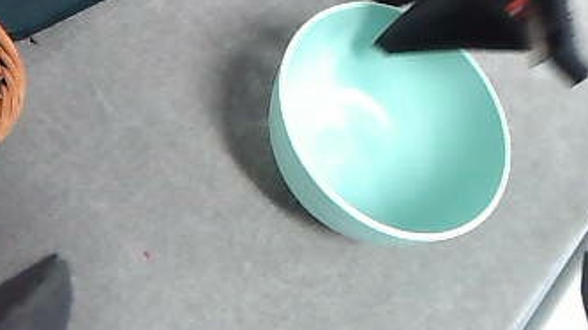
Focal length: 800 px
1. The teal bowl at [389, 142]: nearer than 63 centimeters to the end effector's fingertips? Reply YES or NO.
YES
